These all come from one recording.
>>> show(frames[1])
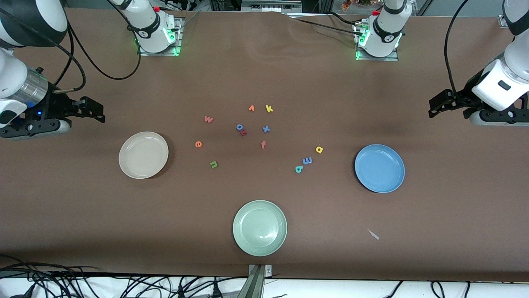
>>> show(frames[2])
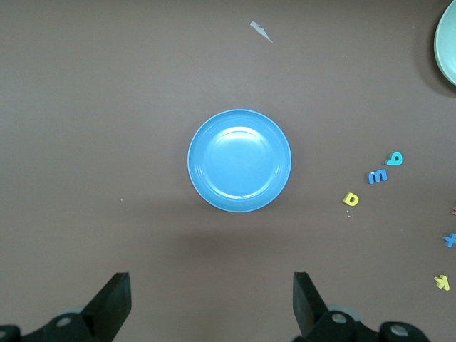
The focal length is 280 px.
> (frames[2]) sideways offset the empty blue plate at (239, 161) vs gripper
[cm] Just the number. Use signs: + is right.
2.8
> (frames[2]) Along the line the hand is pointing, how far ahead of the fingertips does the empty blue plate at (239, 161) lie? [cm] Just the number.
38.7
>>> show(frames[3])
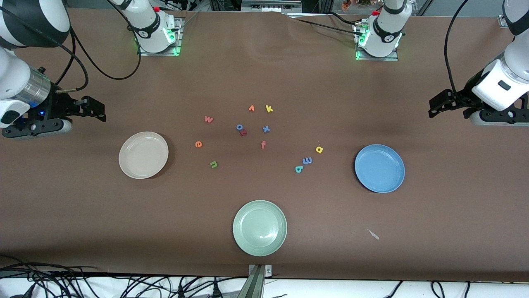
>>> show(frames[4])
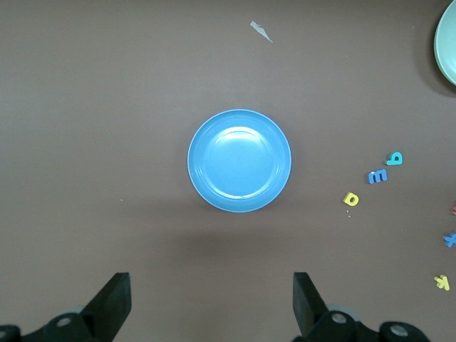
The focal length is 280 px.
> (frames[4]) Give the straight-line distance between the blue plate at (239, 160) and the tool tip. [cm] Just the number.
39.1
